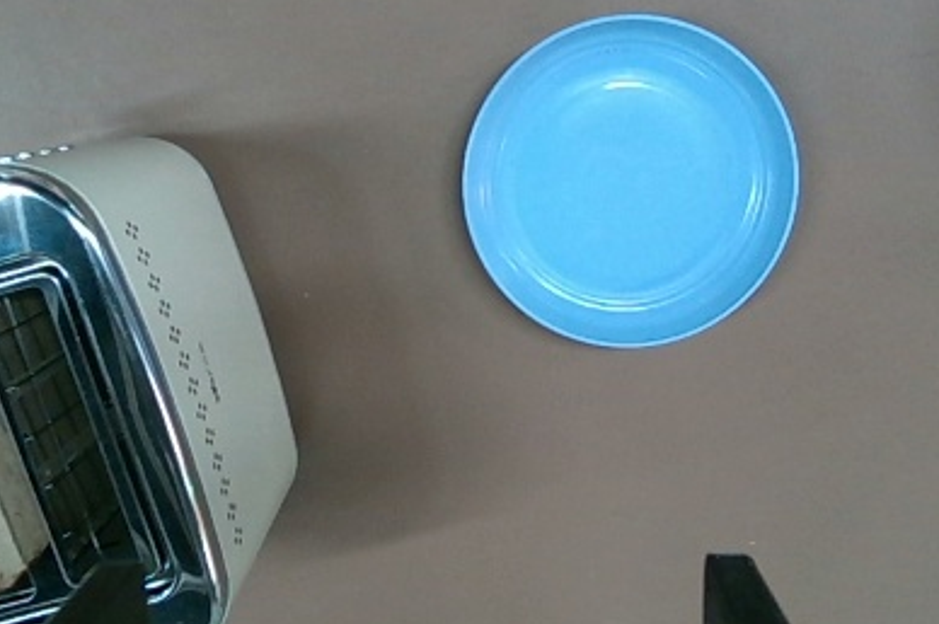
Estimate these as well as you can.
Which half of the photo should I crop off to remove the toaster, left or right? left
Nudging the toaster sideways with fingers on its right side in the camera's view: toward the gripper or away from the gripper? away from the gripper
